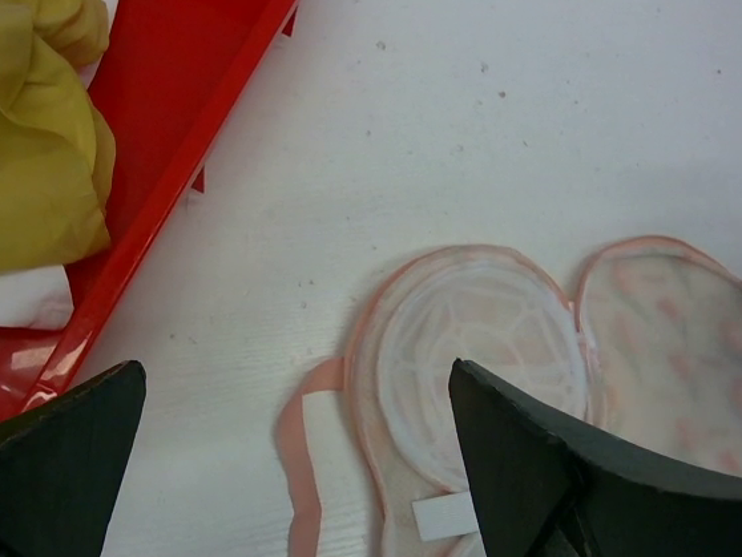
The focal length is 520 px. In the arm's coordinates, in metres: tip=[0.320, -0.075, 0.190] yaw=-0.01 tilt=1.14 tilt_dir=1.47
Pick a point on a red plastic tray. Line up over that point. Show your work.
Red plastic tray: pixel (198, 23)
Spot straight below the gripper: (260, 407)
Gap right in the image ≈ -0.056 m
Gap up in the image ≈ 0.273 m
Image right, in the arm's axes = (cos(yaw), sin(yaw)) = (cos(-0.01), sin(-0.01)) = (1.000, -0.010)
Image up, in the arm's axes = (-sin(yaw), cos(yaw)) = (0.010, 1.000)
Move = gap right × image right + gap up × image up = -0.056 × (1.000, -0.010) + 0.273 × (0.010, 1.000) = (-0.053, 0.274) m
Goal = tip + move = (0.320, -0.075) + (-0.053, 0.274) = (0.267, 0.199) m
Distance to move = √((-0.053)² + 0.274²) = 0.279 m
Lined up to begin with (within 0.02 m)? 0.279 ≥ 0.02, so no
